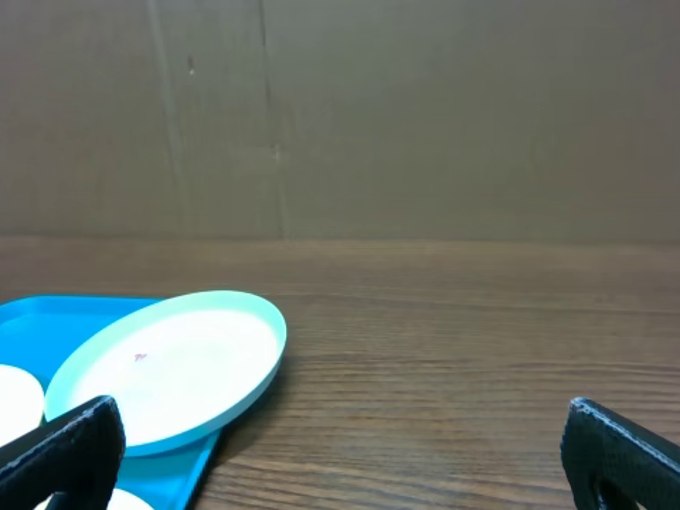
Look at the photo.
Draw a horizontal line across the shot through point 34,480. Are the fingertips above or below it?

above

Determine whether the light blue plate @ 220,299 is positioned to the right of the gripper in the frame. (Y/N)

N

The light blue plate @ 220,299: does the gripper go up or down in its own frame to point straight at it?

down

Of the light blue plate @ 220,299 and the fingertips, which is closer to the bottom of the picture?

the fingertips

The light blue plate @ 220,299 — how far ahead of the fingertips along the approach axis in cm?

30.8cm

